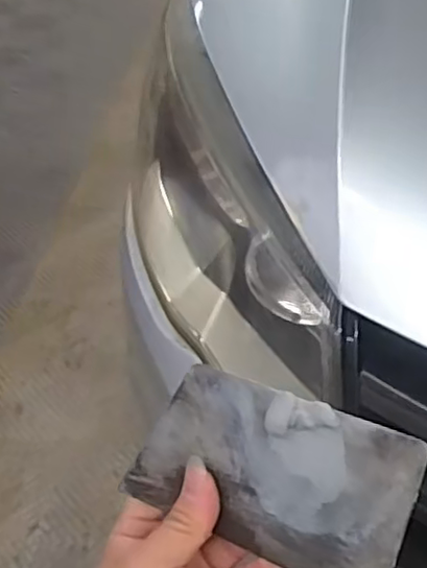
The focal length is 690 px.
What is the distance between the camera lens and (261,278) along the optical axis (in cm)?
54.1

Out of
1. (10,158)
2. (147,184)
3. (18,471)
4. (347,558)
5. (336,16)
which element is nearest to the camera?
(347,558)

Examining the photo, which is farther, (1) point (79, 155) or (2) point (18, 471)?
(1) point (79, 155)

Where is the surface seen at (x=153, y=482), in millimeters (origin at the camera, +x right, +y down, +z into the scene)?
(-29, 97, 333)

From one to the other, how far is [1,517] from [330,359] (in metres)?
0.873

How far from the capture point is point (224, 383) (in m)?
0.313

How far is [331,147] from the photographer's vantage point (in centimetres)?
42.8

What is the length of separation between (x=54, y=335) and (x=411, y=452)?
129.7cm

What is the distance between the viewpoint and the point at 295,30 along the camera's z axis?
0.505m

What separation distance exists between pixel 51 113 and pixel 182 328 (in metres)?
1.736

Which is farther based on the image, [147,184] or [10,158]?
[10,158]

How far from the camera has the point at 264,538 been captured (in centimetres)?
30.1

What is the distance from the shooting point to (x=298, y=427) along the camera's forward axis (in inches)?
11.45

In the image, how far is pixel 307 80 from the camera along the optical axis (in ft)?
1.505

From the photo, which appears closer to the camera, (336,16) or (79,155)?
(336,16)

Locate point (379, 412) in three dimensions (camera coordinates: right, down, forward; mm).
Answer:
(99, 77, 404)

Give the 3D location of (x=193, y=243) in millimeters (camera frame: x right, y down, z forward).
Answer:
(-18, -36, 634)

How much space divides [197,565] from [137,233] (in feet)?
1.295

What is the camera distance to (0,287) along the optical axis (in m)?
1.588

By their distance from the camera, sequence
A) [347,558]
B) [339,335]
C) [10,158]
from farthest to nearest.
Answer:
[10,158]
[339,335]
[347,558]

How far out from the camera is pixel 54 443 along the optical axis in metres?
1.243

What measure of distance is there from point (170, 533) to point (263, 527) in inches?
1.63

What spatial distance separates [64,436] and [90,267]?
18.56 inches
